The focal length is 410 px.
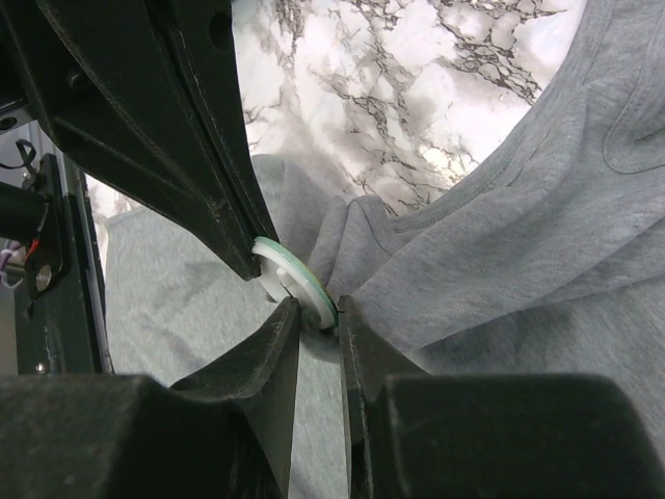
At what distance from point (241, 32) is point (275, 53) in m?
0.062

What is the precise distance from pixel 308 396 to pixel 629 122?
0.222 metres

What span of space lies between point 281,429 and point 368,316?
0.230 feet

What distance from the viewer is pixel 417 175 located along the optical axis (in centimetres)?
25.1

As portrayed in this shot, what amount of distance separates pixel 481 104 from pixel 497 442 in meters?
0.245

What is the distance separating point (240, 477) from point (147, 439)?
0.033m

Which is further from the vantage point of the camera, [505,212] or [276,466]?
[505,212]

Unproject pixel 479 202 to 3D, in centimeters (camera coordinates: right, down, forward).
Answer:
(6.2, -2.1, 17.6)

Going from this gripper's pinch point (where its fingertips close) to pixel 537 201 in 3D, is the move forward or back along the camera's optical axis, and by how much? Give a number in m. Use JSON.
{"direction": "forward", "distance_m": 0.022}

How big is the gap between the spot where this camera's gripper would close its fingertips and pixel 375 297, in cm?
2.4

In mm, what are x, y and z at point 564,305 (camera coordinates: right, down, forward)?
(107, 25, 188)

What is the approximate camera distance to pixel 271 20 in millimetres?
364

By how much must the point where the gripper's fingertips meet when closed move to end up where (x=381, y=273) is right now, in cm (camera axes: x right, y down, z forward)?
(2.5, -1.1, 1.4)

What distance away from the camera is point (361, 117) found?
0.285m

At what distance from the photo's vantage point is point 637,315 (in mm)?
173

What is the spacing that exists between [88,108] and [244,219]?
5.8 cm

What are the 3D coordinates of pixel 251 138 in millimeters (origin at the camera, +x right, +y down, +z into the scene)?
(-69, -94, 339)

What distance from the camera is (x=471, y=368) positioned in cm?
20.6

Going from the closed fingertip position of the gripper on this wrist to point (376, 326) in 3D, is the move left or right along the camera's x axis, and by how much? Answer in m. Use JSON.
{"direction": "right", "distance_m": 0.022}

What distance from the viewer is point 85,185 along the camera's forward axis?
478 mm

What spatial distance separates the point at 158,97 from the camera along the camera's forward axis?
0.102 m

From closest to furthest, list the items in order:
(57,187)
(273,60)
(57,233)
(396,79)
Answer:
(396,79)
(273,60)
(57,233)
(57,187)

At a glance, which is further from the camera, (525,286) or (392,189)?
(392,189)

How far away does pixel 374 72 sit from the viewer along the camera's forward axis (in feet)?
0.946

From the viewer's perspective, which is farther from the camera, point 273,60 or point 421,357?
point 273,60

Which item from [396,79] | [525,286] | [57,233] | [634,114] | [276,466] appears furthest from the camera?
[57,233]

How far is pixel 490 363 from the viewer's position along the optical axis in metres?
0.202
